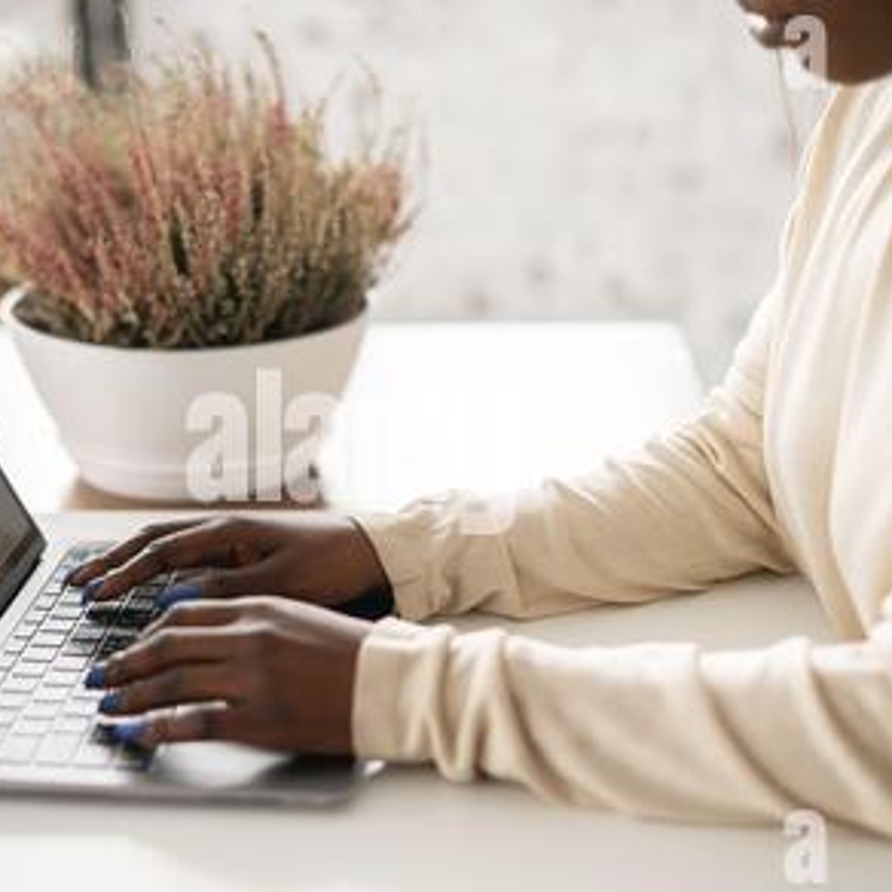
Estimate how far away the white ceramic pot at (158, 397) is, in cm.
128.2
